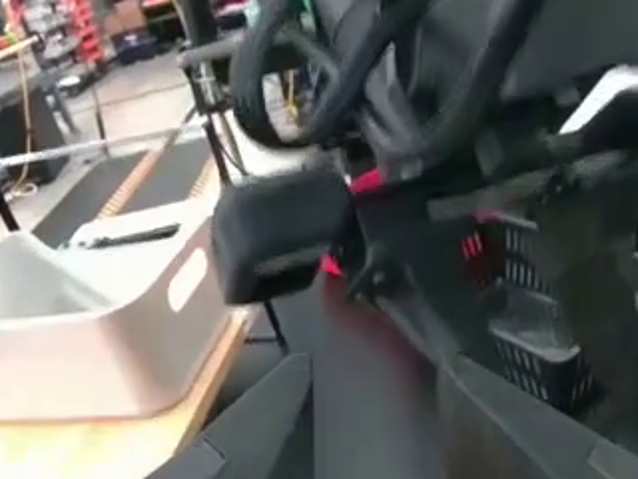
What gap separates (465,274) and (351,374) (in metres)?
0.26

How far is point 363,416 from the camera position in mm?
405

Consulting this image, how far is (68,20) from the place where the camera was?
4.67 m

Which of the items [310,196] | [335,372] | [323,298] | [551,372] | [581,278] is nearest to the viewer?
[310,196]

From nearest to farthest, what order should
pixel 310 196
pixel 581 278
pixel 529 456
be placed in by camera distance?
pixel 529 456 → pixel 310 196 → pixel 581 278

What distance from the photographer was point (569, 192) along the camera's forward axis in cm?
22.1

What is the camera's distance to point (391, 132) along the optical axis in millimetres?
206

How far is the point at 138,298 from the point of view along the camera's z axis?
13.61 inches

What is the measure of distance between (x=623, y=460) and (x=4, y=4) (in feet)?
16.59

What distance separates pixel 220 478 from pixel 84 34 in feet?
16.93

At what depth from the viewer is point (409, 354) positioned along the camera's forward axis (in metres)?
0.45

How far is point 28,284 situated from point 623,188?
435mm

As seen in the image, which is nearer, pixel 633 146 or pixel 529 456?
pixel 529 456

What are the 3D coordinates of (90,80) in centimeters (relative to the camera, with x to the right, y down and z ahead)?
(-166.7, -115.3, 475.9)

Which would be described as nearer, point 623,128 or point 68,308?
point 623,128

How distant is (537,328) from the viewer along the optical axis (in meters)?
0.44

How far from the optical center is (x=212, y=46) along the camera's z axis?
3.229 feet

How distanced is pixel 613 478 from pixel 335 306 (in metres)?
0.47

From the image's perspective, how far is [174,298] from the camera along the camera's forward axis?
0.37 meters

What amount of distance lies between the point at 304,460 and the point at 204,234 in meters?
0.34

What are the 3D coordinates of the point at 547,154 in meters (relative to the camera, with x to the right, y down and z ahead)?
(0.076, -0.028, 0.216)

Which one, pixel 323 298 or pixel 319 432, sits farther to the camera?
pixel 323 298

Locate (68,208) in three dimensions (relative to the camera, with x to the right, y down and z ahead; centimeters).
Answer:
(-131.6, -16.0, 340.0)
